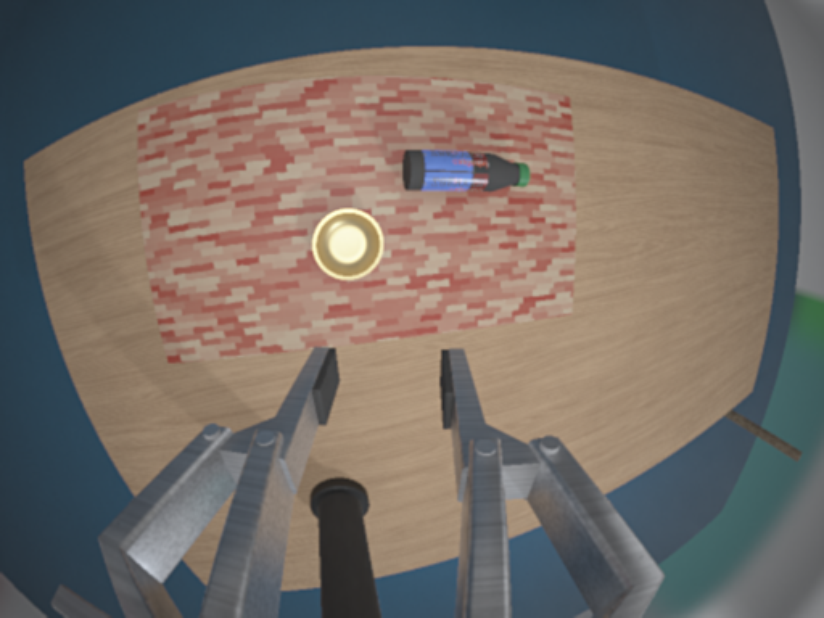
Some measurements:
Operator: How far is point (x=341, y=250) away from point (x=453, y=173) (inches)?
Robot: 6 inches
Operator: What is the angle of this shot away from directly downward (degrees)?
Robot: 20°
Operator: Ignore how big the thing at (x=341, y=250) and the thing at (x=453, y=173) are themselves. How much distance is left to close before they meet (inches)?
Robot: 2 inches
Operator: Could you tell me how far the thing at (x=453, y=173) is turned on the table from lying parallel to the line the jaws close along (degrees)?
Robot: 1°
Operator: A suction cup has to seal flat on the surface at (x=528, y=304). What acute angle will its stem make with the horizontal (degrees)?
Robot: 90°
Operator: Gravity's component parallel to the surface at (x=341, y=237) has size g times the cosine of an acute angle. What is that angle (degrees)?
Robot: 89°
